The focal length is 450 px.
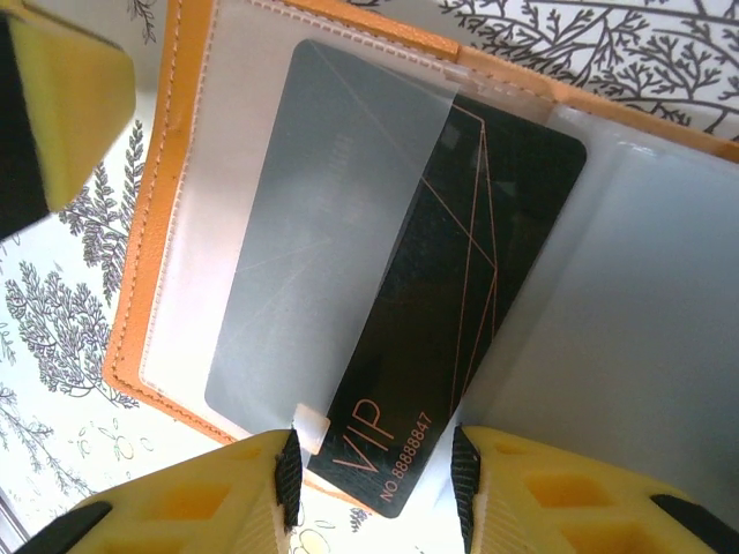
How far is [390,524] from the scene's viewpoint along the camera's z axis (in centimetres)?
11.6

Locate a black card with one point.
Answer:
[461, 289]

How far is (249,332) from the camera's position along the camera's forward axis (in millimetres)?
111

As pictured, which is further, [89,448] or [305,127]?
[89,448]

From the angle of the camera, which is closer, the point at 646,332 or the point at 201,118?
the point at 646,332

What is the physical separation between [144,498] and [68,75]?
76mm

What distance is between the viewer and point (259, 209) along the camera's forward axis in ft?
0.33

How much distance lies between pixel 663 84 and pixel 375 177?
5.0 cm

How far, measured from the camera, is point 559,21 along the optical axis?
7.5 cm

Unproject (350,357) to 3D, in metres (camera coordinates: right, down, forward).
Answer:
(-0.005, 0.018, 0.098)

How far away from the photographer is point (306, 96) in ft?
0.29

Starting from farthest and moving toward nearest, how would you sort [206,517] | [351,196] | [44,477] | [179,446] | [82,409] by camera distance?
[44,477] > [82,409] > [179,446] > [351,196] > [206,517]

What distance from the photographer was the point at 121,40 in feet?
0.39

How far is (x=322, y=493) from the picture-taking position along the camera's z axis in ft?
0.40

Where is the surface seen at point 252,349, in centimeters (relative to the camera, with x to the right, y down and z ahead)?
(-3.0, 1.8, 11.1)

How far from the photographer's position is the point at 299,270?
100 mm

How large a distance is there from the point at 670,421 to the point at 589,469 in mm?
22

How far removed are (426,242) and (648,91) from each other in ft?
0.14
